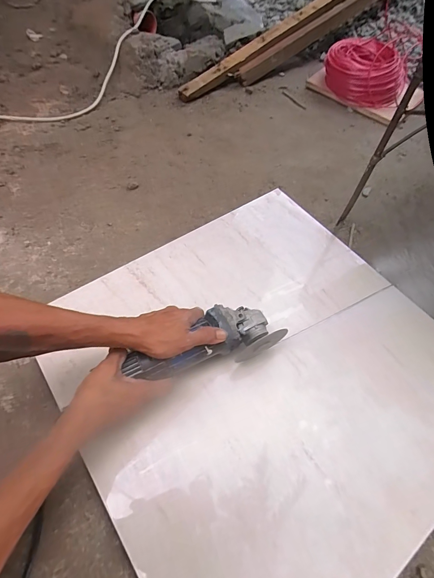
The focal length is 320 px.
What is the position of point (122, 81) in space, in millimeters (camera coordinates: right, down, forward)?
(-300, -657, 1004)

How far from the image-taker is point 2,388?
49.4 centimetres

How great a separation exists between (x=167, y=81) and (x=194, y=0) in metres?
0.56

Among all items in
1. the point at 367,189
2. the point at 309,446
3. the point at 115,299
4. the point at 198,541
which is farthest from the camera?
the point at 367,189

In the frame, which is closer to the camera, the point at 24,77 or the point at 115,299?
the point at 115,299

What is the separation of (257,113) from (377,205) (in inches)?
18.58

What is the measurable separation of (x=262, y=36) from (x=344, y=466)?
1250 mm

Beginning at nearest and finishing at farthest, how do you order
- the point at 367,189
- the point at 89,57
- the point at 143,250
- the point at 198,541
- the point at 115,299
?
the point at 198,541
the point at 115,299
the point at 143,250
the point at 367,189
the point at 89,57

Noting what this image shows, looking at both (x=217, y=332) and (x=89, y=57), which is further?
(x=89, y=57)

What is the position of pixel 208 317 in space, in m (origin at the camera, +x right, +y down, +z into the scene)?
(-0.013, 0.042, 0.470)

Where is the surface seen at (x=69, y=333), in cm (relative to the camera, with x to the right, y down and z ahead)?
(-16.2, 4.9, 34.9)

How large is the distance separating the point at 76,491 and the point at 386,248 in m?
0.71

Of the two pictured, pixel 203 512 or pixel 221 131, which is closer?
pixel 203 512

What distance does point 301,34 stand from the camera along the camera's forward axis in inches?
43.02

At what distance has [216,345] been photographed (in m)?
0.45

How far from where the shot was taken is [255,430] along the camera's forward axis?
0.47 m

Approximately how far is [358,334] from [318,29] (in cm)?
115.7

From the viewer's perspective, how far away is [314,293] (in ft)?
1.97

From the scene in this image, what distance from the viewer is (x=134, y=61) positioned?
3.293 feet

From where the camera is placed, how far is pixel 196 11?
124.4cm

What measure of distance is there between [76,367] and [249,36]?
117.8cm

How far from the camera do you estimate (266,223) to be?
0.69m

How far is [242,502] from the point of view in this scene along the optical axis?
42.0 centimetres
